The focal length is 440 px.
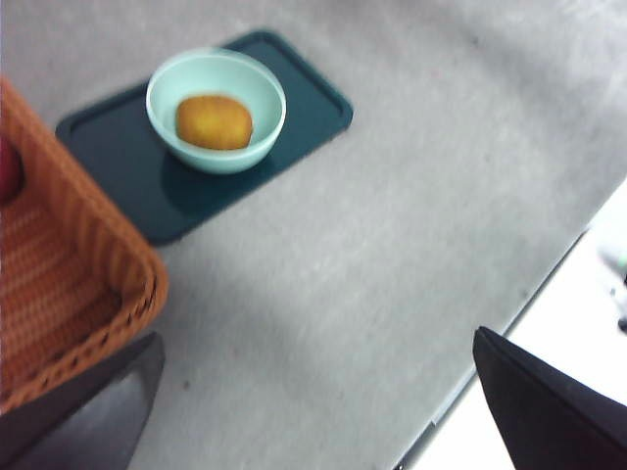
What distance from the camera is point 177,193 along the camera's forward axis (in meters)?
0.410

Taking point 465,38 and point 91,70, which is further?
point 465,38

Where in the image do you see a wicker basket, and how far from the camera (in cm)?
(59, 284), 35.0 cm

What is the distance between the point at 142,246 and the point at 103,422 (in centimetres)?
23.9

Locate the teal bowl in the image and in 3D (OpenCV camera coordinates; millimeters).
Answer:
(164,98), at (-145, -127, 413)

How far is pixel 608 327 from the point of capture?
17.33 inches

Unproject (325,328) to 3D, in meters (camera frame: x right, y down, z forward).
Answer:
(0.004, 0.080, 0.381)

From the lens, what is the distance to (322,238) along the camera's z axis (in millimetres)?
421

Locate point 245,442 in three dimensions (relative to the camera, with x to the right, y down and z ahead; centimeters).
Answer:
(-5.6, 15.3, 33.1)

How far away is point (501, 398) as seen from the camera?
10.6 centimetres

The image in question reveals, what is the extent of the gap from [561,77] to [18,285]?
66.3 centimetres

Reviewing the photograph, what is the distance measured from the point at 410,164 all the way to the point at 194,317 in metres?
0.274

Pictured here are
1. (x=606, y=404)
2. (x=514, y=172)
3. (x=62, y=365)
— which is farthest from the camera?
(x=514, y=172)

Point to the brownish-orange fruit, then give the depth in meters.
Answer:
[214, 120], 0.399 meters

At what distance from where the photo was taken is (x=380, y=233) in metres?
0.435

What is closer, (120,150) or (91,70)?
(120,150)

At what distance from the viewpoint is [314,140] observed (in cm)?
46.9

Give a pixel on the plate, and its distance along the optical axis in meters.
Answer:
[108,148], 0.419 meters

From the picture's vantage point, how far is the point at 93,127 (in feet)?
1.399

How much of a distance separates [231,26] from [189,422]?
0.432 metres

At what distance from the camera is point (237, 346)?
0.360 m
